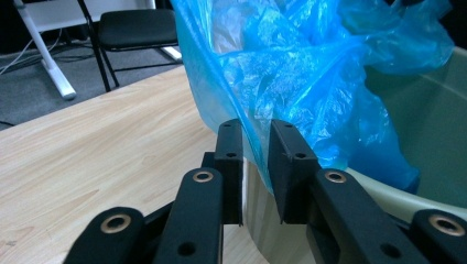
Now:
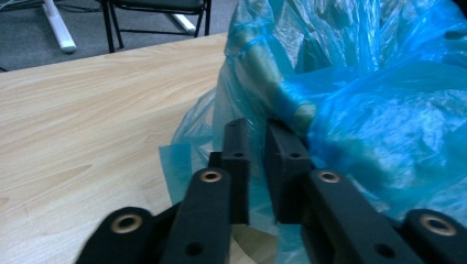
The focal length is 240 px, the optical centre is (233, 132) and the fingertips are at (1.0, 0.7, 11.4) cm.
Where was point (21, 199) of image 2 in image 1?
[44, 226]
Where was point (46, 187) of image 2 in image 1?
[63, 213]
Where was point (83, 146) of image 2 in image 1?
[90, 175]
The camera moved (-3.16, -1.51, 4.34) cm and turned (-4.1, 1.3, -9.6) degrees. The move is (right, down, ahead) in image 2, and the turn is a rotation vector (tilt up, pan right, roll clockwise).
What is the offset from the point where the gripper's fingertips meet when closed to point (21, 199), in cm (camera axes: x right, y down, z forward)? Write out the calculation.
Same point in image 1: (44, 226)
Lens distortion: small
Without the rotation = (44, 226) rotated by (4.1, -1.3, 9.6) degrees = (27, 175)
Disparity in y = 175 - 199 = -24 px
Pixels from centre = 175 - 132 = 43 px
Depth = (focal length * move down - pixels from centre * move ahead) / disparity = (240 * (-1.51) - 43 * 4.34) / (-24) = (-362.4 - 186.62) / (-24) = -549.02 / (-24) = 22.9 cm
Right of the camera: about -20.5 cm
Down from the camera: about 6.5 cm
From the fingertips = (right, down, depth) - fingertips = (-20.5, 6.5, 22.9) - (1.0, 0.7, 11.4) = (-21.5, 5.8, 11.5) cm
If I closed now, would that point be between the fingertips? no
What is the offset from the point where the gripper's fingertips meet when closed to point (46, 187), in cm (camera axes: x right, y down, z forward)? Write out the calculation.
Same point in image 1: (63, 213)
Lens distortion: small
Without the rotation = (63, 213) rotated by (4.1, -1.3, 9.6) degrees = (48, 166)
Disparity in y = 166 - 187 = -21 px
Pixels from centre = 166 - 132 = 34 px
Depth = (focal length * move down - pixels from centre * move ahead) / disparity = (240 * (-1.51) - 34 * 4.34) / (-21) = (-362.4 - 147.56) / (-21) = -509.96 / (-21) = 24.3 cm
Right of the camera: about -19.1 cm
Down from the camera: about 5.7 cm
From the fingertips = (right, down, depth) - fingertips = (-19.1, 5.7, 24.3) - (1.0, 0.7, 11.4) = (-20.1, 5.0, 12.9) cm
If I closed now, would that point be between the fingertips? no
